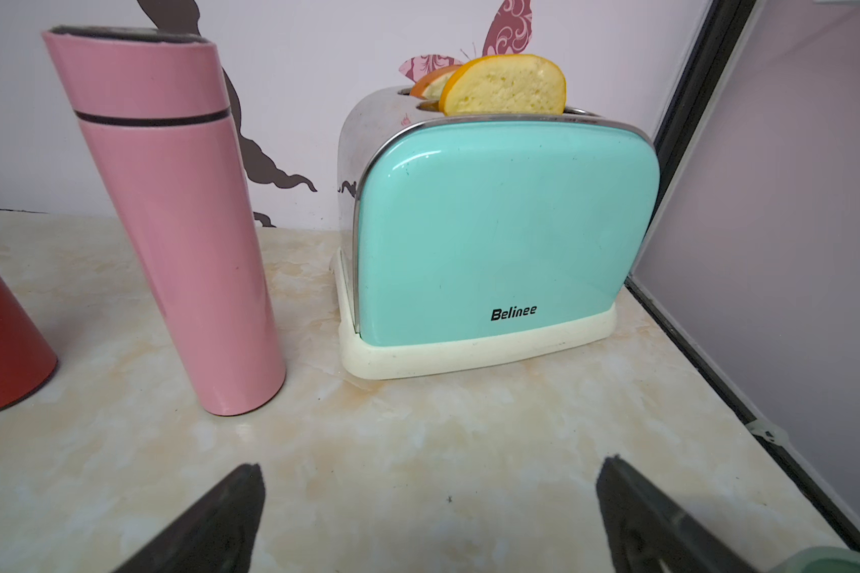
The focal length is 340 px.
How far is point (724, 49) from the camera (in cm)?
40.7
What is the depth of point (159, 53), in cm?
14.2
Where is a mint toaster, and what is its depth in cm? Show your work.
Position in the image: (495, 211)
Endpoints: (486, 365), (501, 115)
Size in pixels = √((501 - 486)² + (365 - 115)²) = 250 px
Actual size ≈ 18.1 cm
Distance = focal length × actual size / size in pixels = 340 × 18.1 / 250 = 24.6 cm
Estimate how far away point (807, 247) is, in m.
0.32
